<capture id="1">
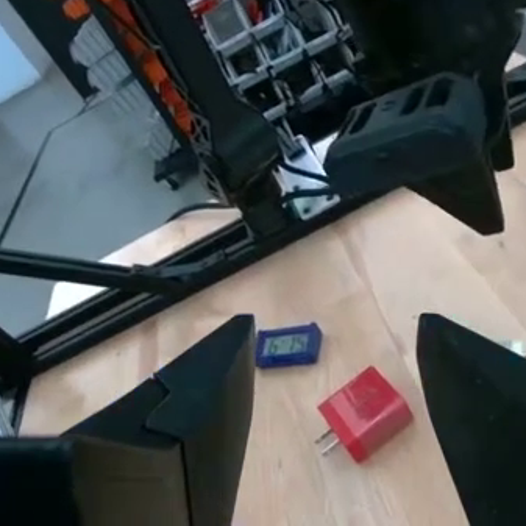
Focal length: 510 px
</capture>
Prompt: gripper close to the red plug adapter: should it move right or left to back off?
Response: left

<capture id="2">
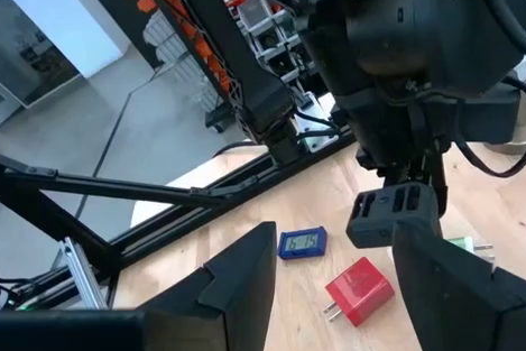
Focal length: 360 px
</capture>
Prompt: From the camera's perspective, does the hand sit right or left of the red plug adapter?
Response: left

